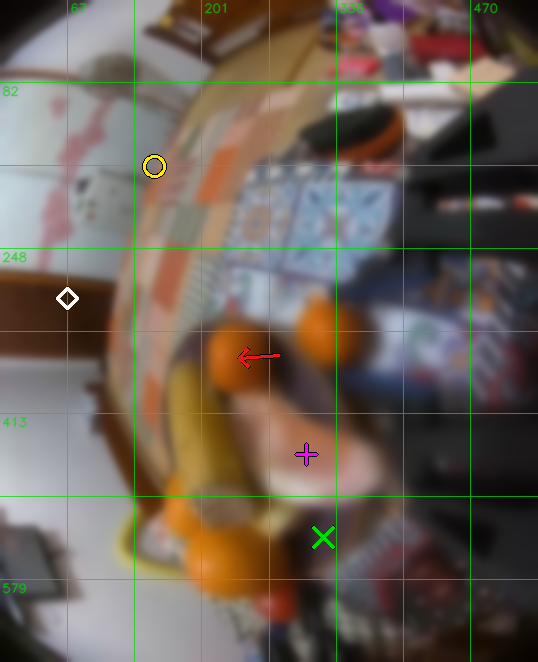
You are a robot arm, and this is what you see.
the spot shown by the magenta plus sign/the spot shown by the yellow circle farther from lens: spot shown by the yellow circle
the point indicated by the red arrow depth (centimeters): 12
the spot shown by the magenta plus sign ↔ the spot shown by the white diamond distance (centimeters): 265
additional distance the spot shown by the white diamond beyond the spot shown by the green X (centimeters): 171
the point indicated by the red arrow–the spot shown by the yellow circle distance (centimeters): 206
